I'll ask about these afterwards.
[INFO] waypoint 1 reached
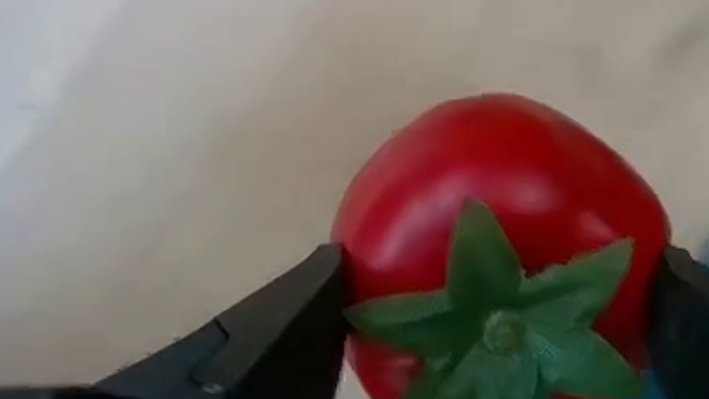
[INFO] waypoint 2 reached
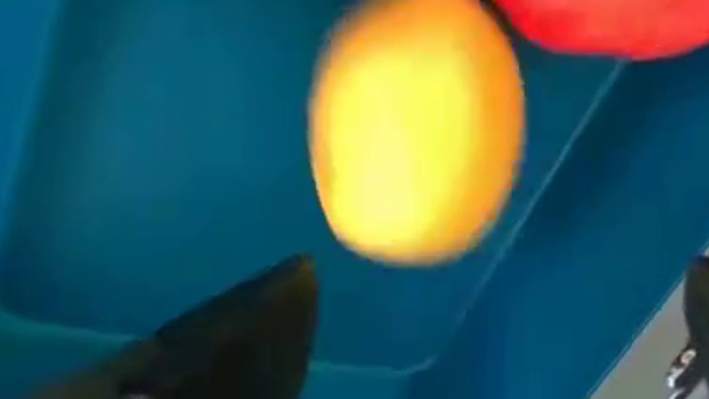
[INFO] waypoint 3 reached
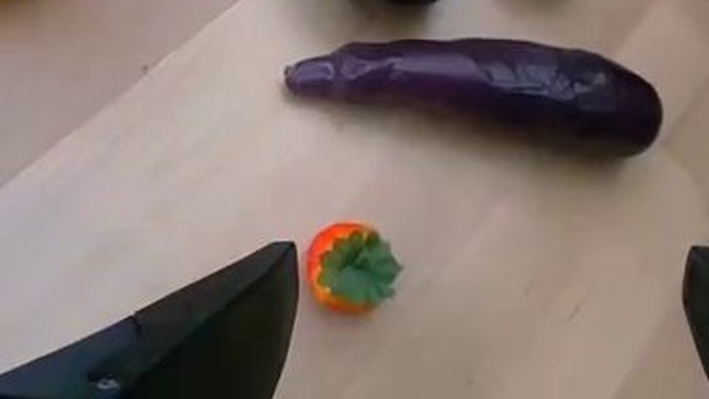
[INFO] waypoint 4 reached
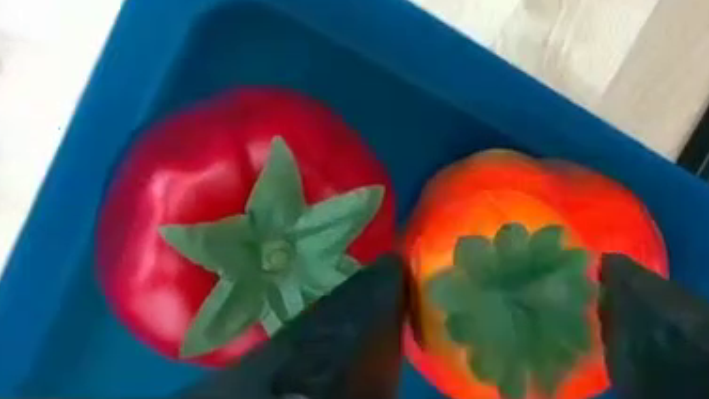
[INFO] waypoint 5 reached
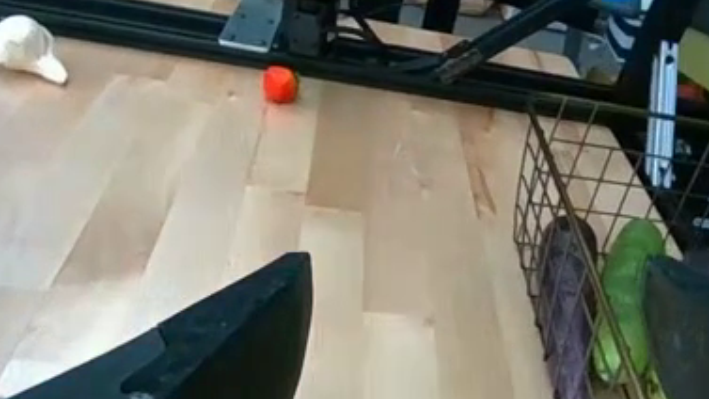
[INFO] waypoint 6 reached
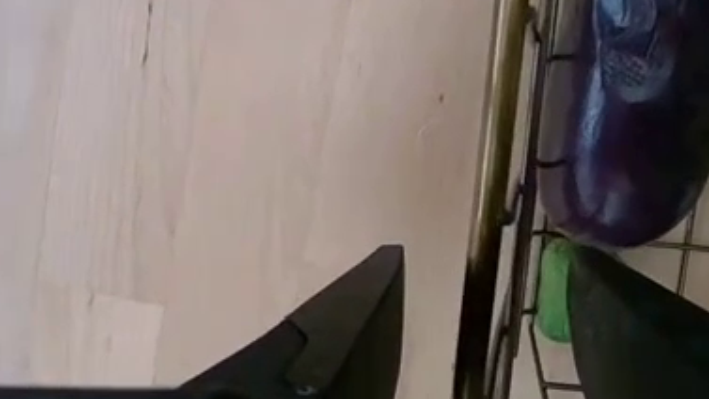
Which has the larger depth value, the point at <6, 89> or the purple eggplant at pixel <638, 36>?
the point at <6, 89>
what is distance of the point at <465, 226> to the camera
21.1 centimeters
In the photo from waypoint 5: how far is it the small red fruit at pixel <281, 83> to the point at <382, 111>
10.4 centimeters
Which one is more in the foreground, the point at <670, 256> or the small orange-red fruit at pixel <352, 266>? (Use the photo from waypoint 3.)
the small orange-red fruit at pixel <352, 266>
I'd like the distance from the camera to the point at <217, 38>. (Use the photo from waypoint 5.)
63.5 centimeters
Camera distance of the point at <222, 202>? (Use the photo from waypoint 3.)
24.2 centimeters
